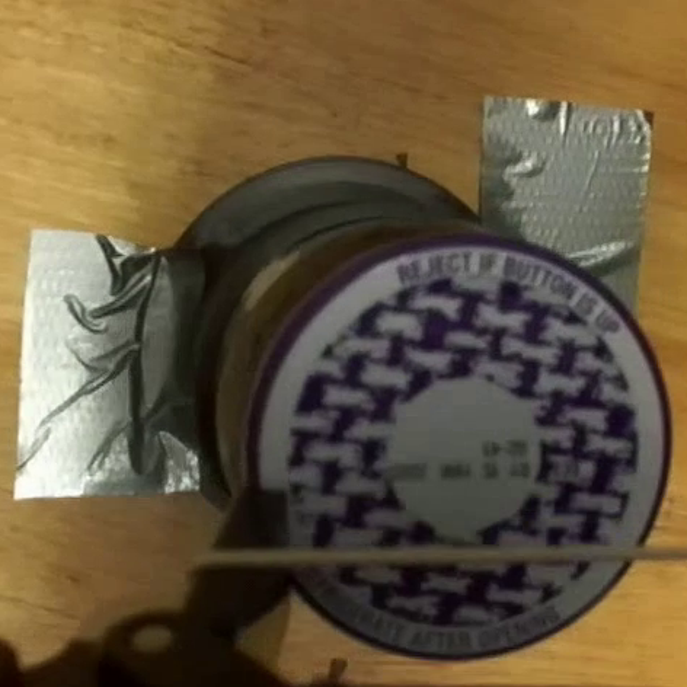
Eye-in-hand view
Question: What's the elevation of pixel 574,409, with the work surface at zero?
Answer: Measured up from the work surface, pixel 574,409 is at 135 mm.

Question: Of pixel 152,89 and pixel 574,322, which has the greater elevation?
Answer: The one that's higher is pixel 574,322.

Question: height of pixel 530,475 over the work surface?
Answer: Measured up from the work surface, pixel 530,475 is at 135 mm.

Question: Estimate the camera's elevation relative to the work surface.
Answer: The camera is 286 mm above the work surface.

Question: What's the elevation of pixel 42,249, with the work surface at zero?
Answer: Relative to the work surface, the height of pixel 42,249 is 0 mm.

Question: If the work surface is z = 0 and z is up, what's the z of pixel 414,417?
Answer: Measured up from the work surface, pixel 414,417 is at 136 mm.

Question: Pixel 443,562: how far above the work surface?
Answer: Pixel 443,562 is 138 mm above the work surface.

